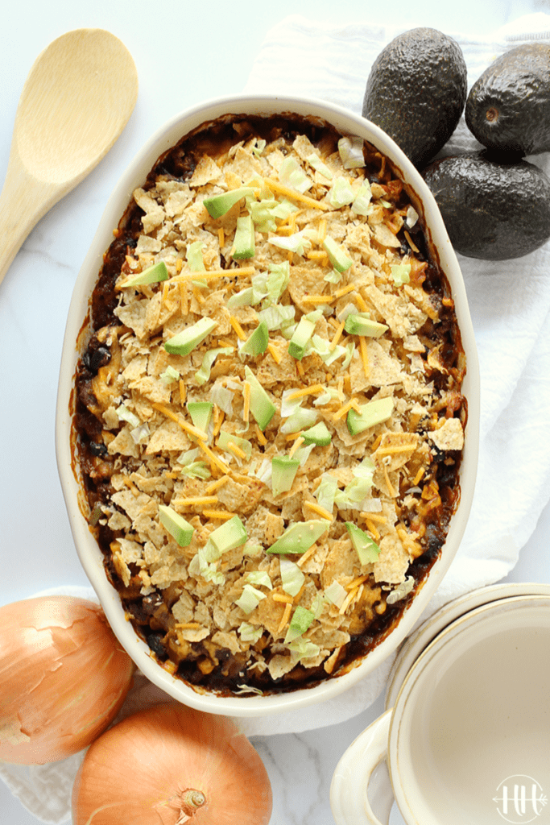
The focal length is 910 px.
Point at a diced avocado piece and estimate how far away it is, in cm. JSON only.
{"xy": [259, 400], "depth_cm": 49.4}
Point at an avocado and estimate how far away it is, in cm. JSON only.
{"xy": [418, 91], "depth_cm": 52.8}
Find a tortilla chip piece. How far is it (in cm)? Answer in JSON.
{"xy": [390, 560], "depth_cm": 50.4}
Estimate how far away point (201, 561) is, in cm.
49.5
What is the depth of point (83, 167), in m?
0.59
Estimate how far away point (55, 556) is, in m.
0.60
